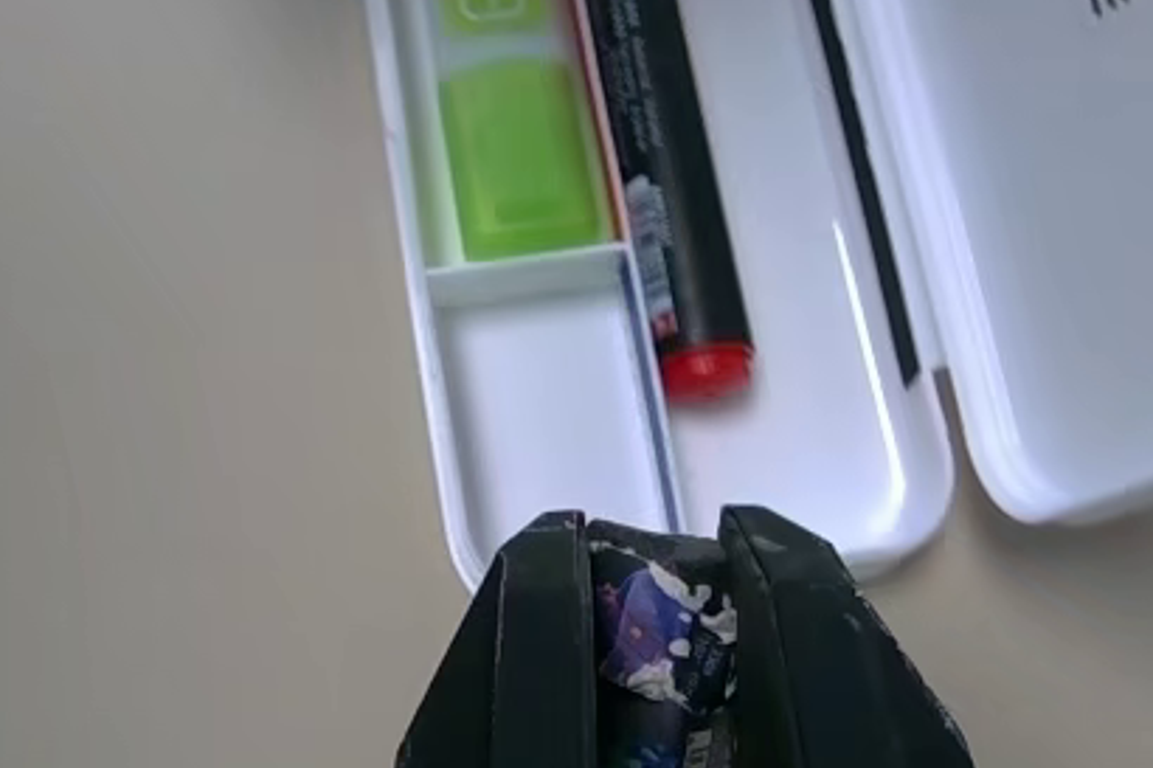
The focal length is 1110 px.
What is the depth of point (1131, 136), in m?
0.154
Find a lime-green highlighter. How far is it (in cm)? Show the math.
Pixel: (524, 164)
Opposite edges: (434, 40), (567, 16)
Span in the image = √((567 - 434)² + (40 - 16)²) = 135 px
Real span ≈ 2.5 cm
Distance from the camera = focal length × real span / span in the image = 1110 × 2.5 / 135 = 20.6 cm
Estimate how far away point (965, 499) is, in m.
0.201
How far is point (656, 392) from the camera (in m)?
0.188
